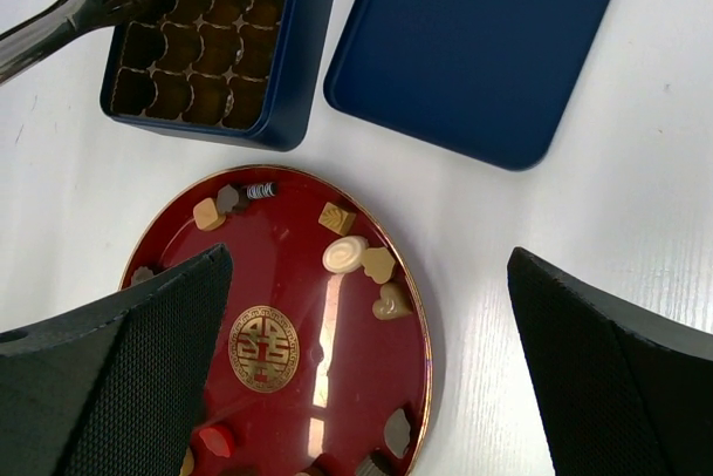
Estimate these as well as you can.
> Where, left or right, would the blue lid be in a left-right mirrored copy of the picture?
A) right
B) left
B
> Would rotating the camera to the left push the blue lid further from the centre of view?
A) no
B) yes
B
